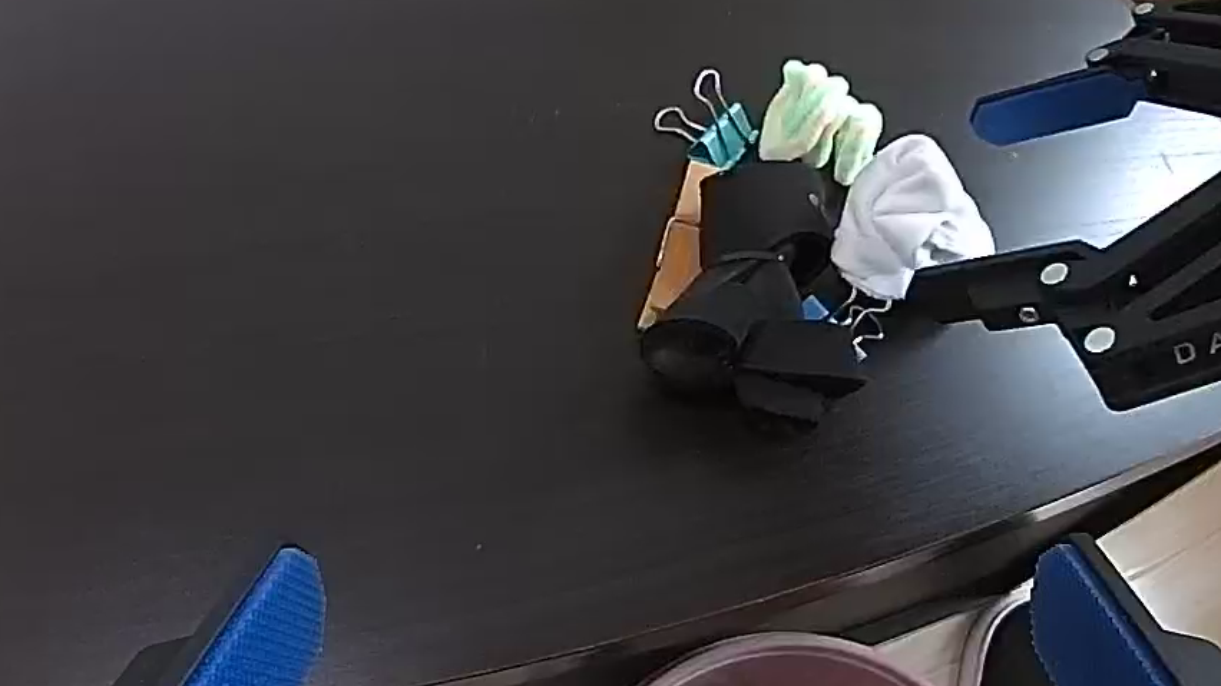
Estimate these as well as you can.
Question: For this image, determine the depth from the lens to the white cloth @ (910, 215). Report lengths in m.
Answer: 0.236

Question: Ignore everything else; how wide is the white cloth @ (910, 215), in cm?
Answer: 4.2

